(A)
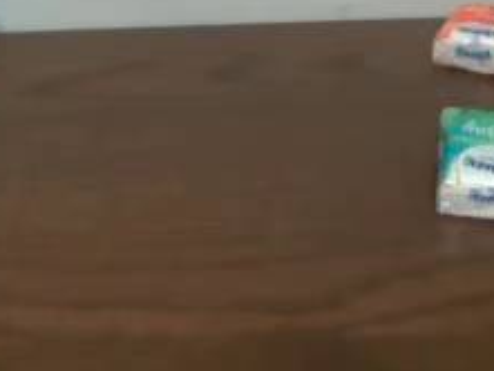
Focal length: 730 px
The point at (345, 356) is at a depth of 315 mm.
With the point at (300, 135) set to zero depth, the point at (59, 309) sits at -122 mm.
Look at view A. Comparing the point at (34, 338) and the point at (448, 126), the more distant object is the point at (448, 126).
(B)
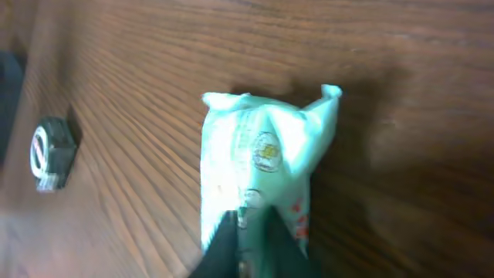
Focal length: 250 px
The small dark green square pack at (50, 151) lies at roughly 258 mm from the camera.
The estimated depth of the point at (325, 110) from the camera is 90 mm.
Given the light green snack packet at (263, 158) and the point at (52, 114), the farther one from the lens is the point at (52, 114).
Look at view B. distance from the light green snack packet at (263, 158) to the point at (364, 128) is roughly 44 mm
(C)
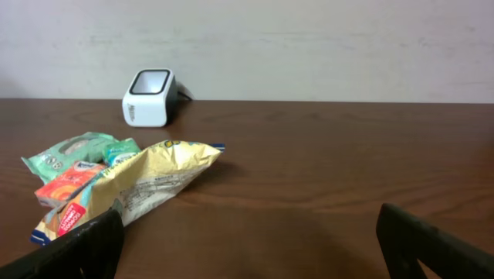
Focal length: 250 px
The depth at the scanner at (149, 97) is 481 mm.
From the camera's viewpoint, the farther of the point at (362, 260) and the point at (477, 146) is the point at (477, 146).
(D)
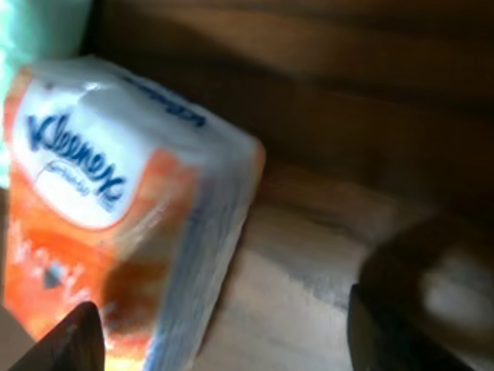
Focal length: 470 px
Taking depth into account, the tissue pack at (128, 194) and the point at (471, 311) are 66 mm apart.
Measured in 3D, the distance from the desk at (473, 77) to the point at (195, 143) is 47 mm.
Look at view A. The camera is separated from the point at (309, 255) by 367 mm.
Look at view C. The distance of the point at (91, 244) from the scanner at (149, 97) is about 443 mm.
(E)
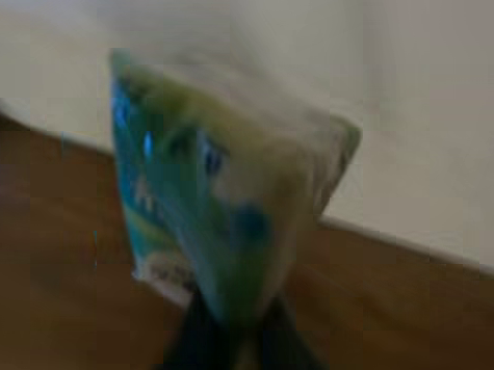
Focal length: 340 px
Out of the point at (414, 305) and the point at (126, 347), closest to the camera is the point at (126, 347).
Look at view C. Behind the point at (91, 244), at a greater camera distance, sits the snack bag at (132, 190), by 208 mm.
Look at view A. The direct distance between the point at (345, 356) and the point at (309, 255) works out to 65 mm.
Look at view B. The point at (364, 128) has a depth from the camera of 99 mm.
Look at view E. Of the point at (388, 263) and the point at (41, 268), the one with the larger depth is the point at (388, 263).
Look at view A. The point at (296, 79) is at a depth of 522 mm.
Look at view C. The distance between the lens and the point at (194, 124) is 516 mm.
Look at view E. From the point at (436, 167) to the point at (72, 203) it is 309 mm.
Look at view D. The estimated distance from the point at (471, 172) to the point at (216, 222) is 46 mm.
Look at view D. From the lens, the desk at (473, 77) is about 77 mm away.
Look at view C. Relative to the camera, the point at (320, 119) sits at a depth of 515 mm.
